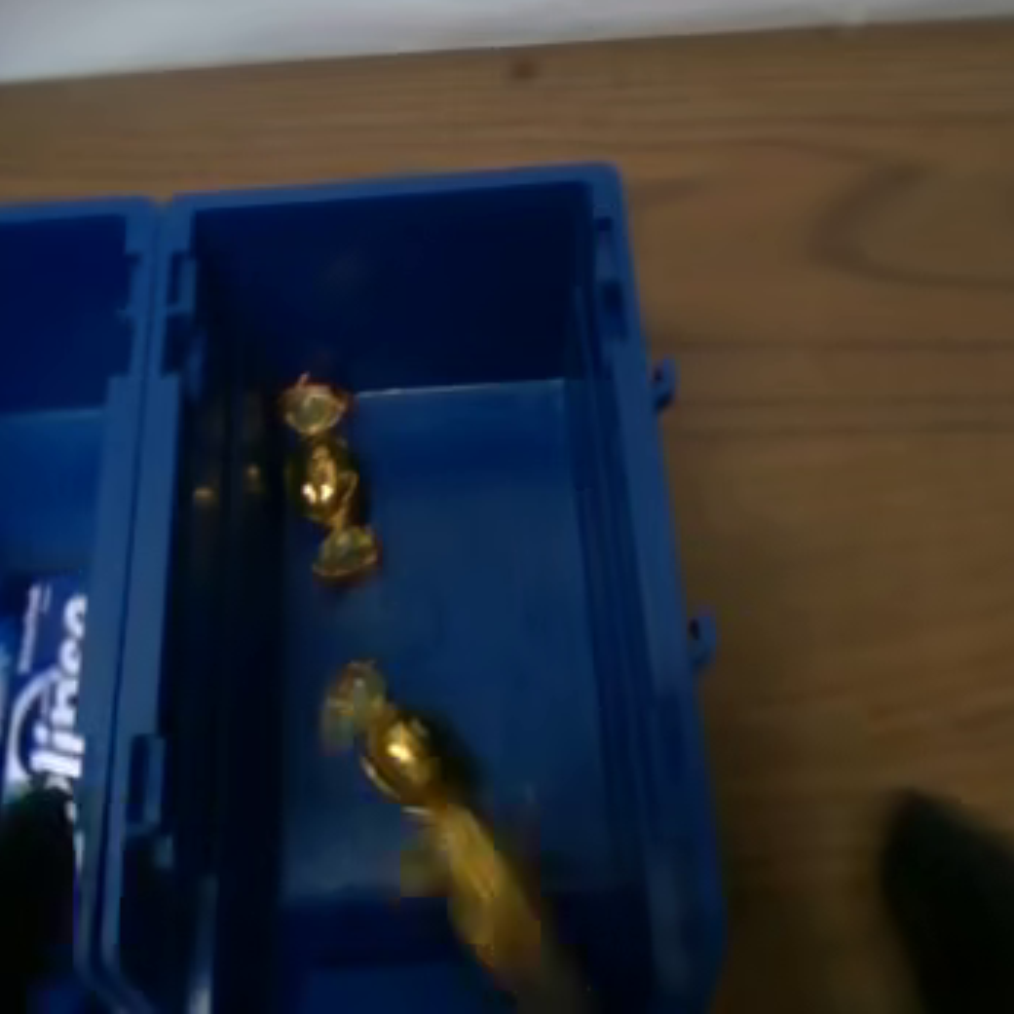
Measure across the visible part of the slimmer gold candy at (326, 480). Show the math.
Physical span ~ 5.8 cm
Opposite edges: (306, 377), (347, 581)
Span in the image = sqrt((347 - 306)**2 + (581 - 377)**2) = 208 px
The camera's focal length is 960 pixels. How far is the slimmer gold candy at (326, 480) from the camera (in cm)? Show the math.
Depth = focal length * physical span / span in the image = 960 * 5.8 / 208 = 26.8 cm
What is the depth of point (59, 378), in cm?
25.9
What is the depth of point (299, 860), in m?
0.227
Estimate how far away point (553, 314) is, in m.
0.248
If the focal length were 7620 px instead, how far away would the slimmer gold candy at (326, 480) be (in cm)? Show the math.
Depth = focal length * physical span / span in the image = 7620 * 5.8 / 208 = 212.5 cm
